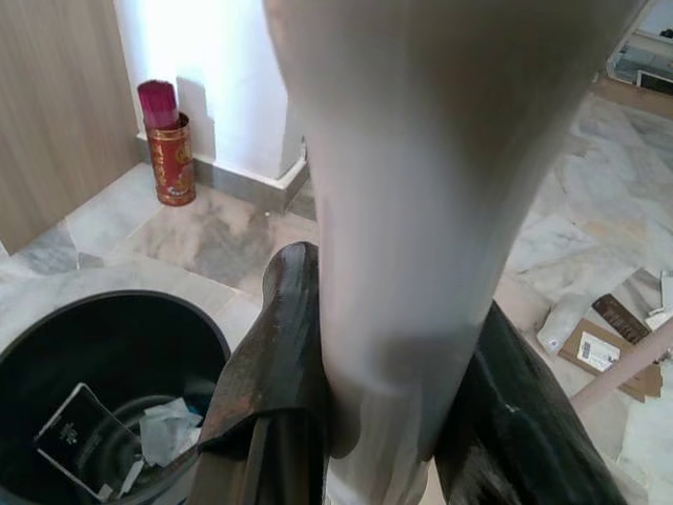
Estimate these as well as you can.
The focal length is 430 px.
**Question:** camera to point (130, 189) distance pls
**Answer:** 1139 mm.

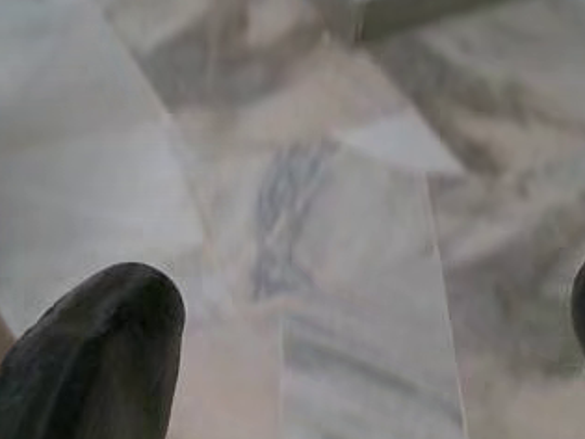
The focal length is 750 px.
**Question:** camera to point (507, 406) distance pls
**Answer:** 807 mm.

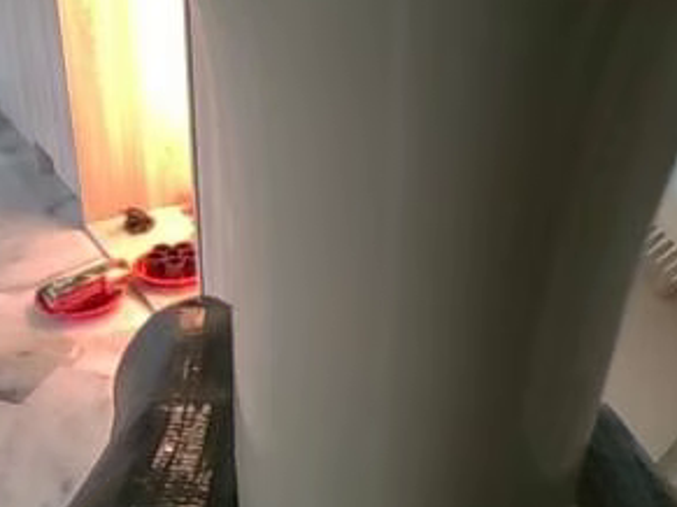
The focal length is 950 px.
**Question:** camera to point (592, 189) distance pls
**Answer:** 62 mm.

